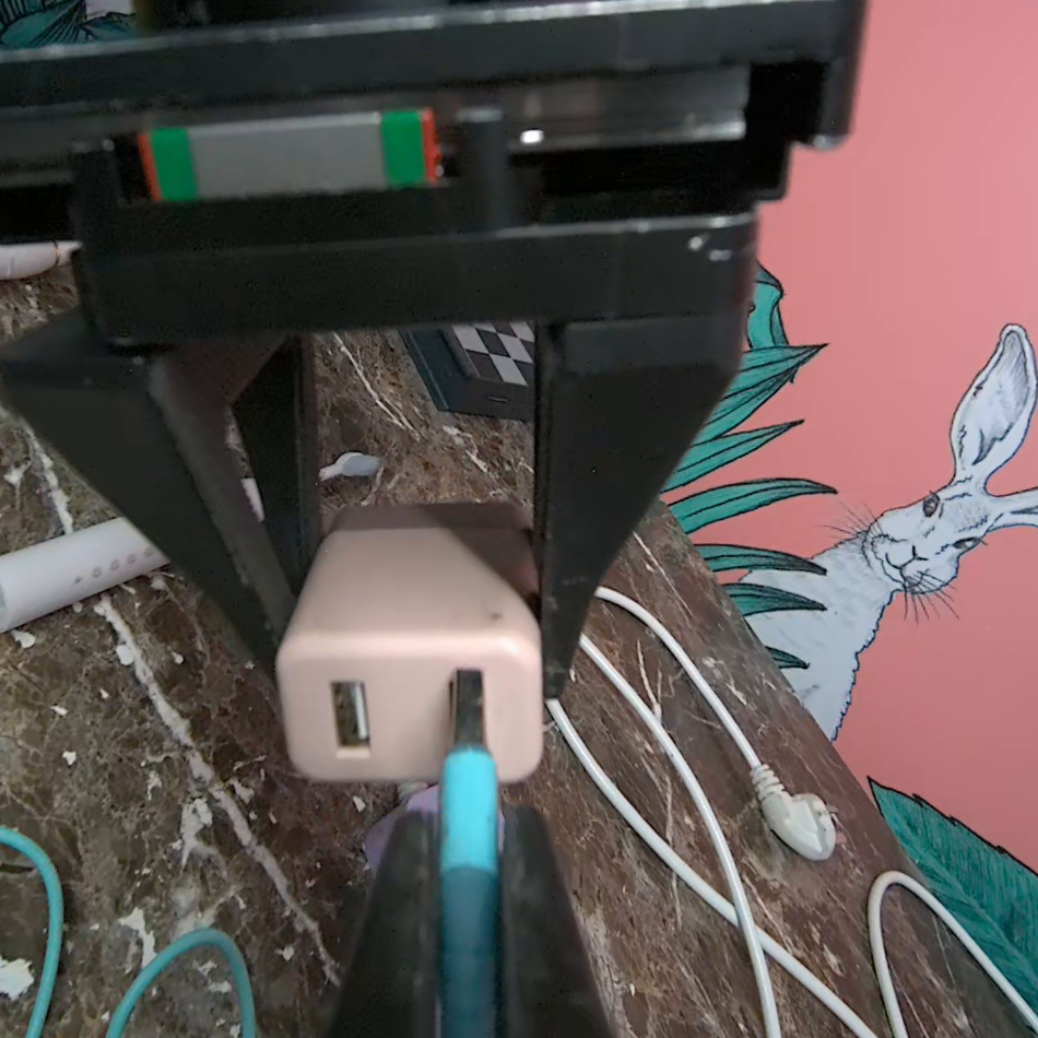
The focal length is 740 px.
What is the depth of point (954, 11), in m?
0.57
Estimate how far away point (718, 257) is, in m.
0.07
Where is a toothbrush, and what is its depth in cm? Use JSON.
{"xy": [66, 581], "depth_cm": 27.3}
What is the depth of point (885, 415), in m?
0.60
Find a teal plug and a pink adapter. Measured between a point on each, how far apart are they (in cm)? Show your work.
Teal plug: at (464, 797), depth ≈ 8.9 cm
Pink adapter: at (400, 712), depth ≈ 11.0 cm
Difference across the image ≈ 1.0 cm
Depth difference = 11.0 − 8.9 = 2.1 cm
Distance = √(difference across the image² + depth difference²) = √(1.0² + 2.1²) = 2.3 cm
